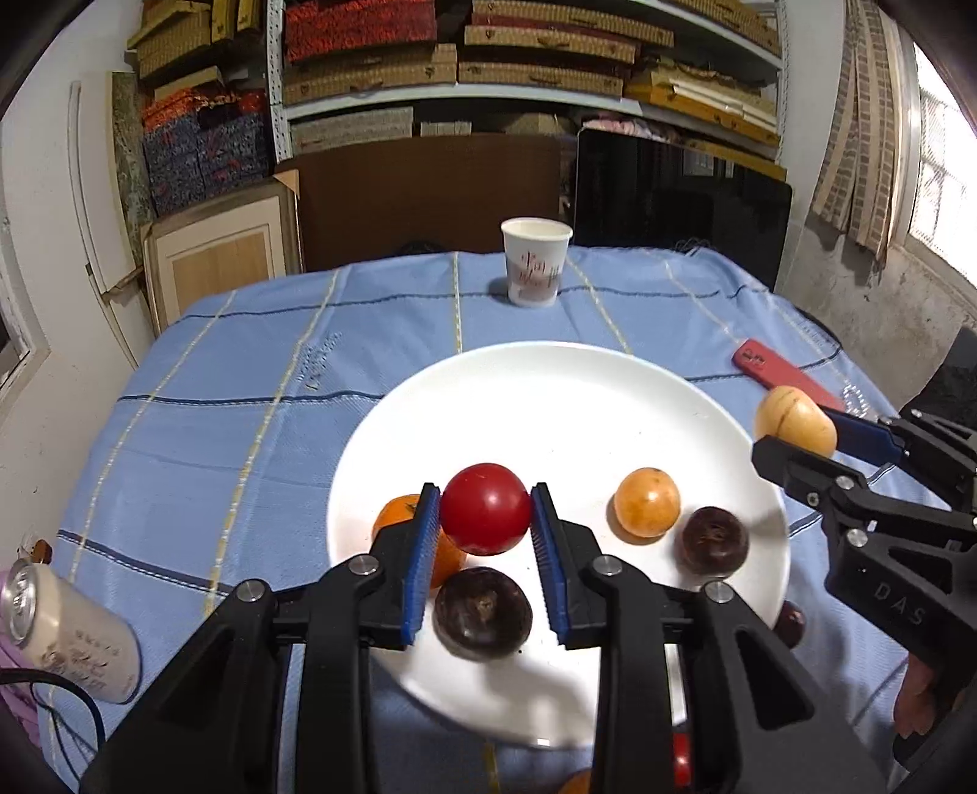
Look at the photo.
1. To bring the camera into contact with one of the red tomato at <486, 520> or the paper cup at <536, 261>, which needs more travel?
the paper cup
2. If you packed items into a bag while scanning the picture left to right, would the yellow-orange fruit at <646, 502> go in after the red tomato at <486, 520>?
yes
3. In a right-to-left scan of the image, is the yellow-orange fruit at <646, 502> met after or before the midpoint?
before
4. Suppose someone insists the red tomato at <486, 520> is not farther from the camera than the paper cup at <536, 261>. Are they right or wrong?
right
